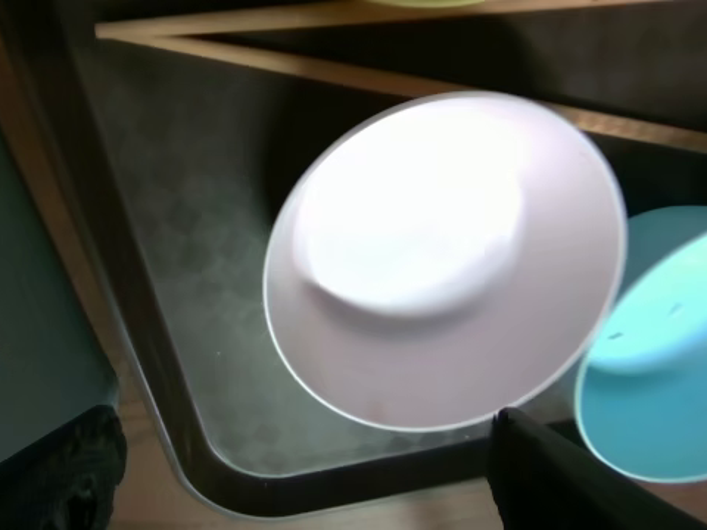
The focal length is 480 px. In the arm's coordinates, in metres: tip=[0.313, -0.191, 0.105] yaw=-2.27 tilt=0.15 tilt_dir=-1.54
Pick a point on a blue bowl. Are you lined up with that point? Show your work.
Blue bowl: at (670, 392)
Where the gripper would land: (276, 302)
Error right in the picture ≈ 0.191 m
Error up in the picture ≈ -0.070 m
Picture right, in the arm's axes = (cos(yaw), sin(yaw)) = (cos(-2.27), sin(-2.27)) = (-0.644, -0.765)
Picture up, in the arm's axes = (-sin(yaw), cos(yaw)) = (0.765, -0.644)
Move = error right × picture right + error up × picture up = 0.191 × (-0.644, -0.765) + (-0.070) × (0.765, -0.644) = (-0.177, -0.101) m
Goal = tip + move = (0.313, -0.191) + (-0.177, -0.101) = (0.136, -0.292) m
Length of the move = √((-0.177)² + (-0.101)²) = 0.204 m
Lined up (within 0.02 m)? 0.204 ≥ 0.02, so no
